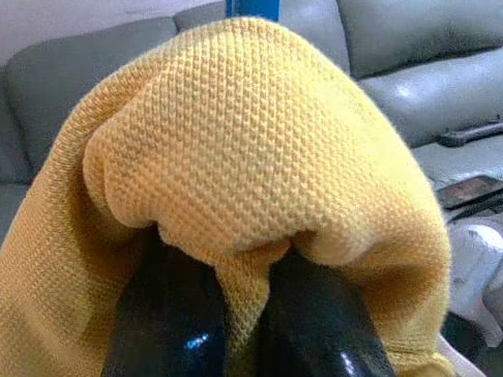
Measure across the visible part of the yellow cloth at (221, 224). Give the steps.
Real span ≈ 7.6 cm
Endpoints: (12, 224), (442, 224)
Span in pixels = 442 - 12 = 430 px
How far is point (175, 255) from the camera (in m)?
0.07
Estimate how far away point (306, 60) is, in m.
0.07
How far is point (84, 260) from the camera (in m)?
0.07
